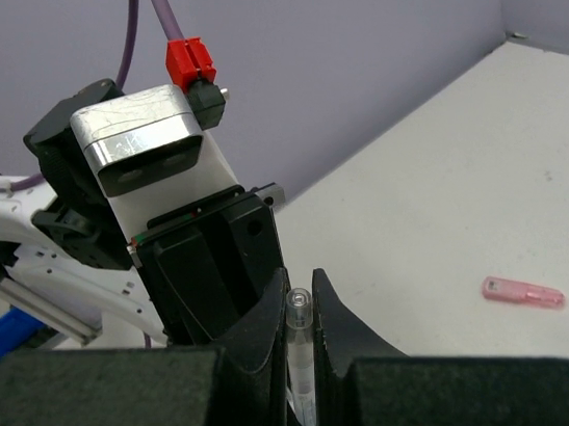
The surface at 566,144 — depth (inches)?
22.4 inches.
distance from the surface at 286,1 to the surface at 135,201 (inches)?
Approximately 22.4 inches.
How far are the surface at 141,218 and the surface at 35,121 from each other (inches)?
About 19.9 inches, straight-line.
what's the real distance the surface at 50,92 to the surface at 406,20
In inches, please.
My estimate is 23.6 inches.
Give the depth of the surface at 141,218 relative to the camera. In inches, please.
It's about 7.4 inches away.
